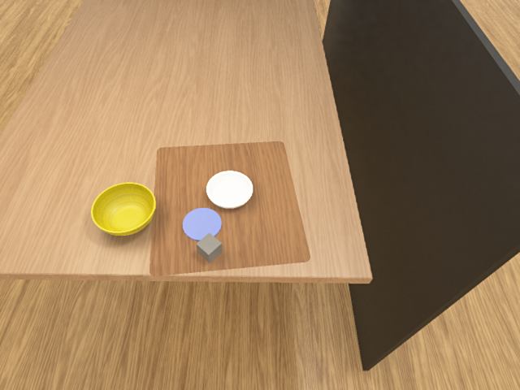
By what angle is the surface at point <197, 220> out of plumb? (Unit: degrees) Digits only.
90
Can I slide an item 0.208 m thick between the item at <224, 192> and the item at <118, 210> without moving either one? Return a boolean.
False
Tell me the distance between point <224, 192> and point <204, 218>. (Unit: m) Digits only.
0.086
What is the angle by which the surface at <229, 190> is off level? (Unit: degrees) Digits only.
0
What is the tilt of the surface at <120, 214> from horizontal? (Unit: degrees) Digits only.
2
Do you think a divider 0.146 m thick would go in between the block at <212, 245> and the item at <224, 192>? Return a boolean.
False
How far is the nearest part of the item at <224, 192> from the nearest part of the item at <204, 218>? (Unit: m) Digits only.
0.014
